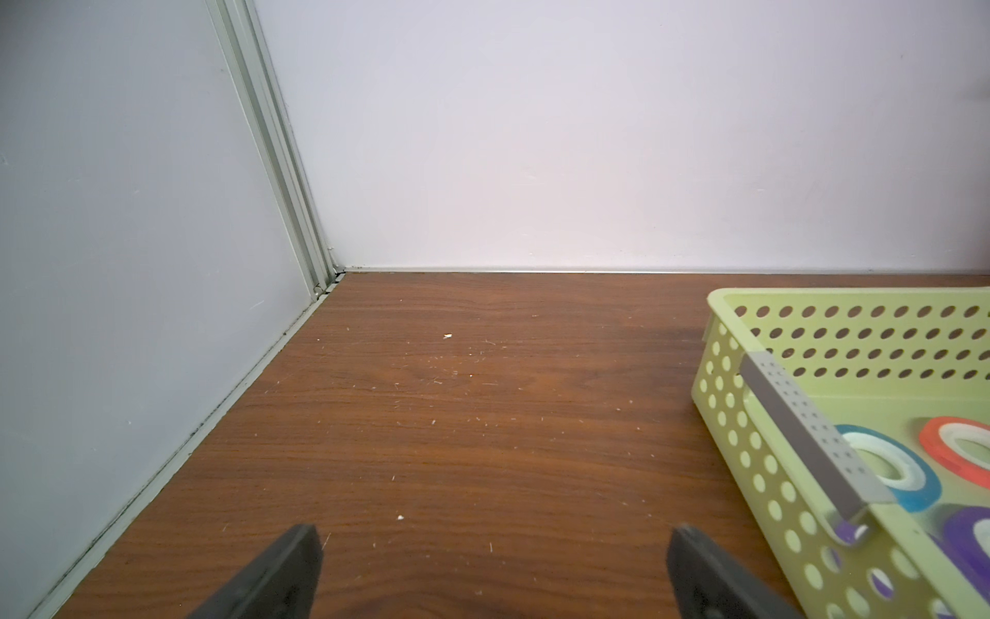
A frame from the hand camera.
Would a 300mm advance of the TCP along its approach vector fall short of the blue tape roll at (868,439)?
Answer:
no
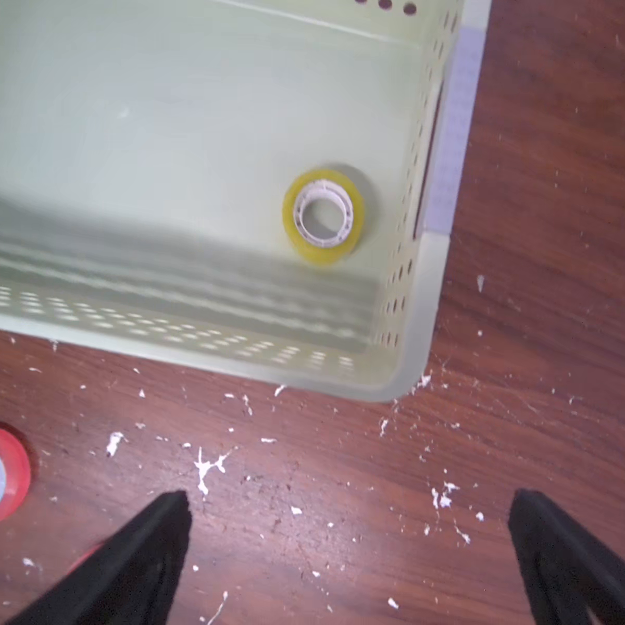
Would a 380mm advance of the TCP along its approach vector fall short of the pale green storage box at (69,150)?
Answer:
no
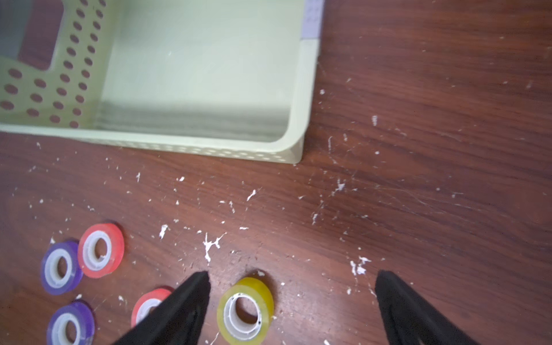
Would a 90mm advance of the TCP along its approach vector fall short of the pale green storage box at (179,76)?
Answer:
yes
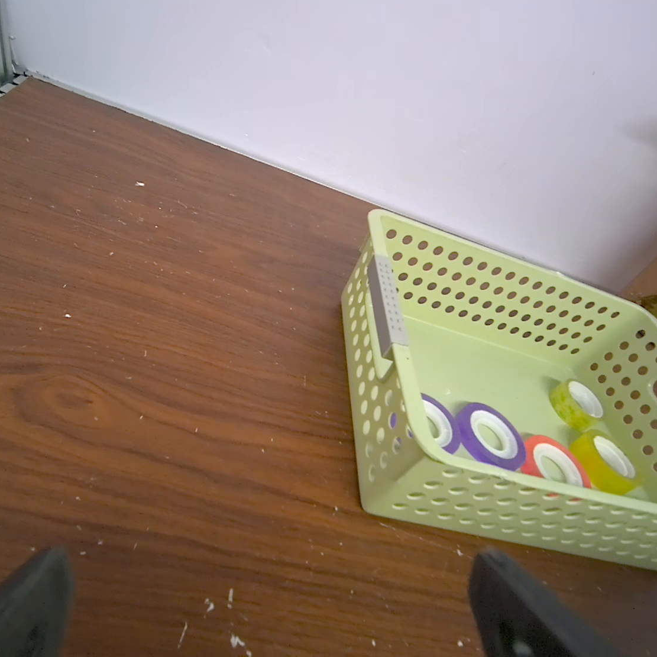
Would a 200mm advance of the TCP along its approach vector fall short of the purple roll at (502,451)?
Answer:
no
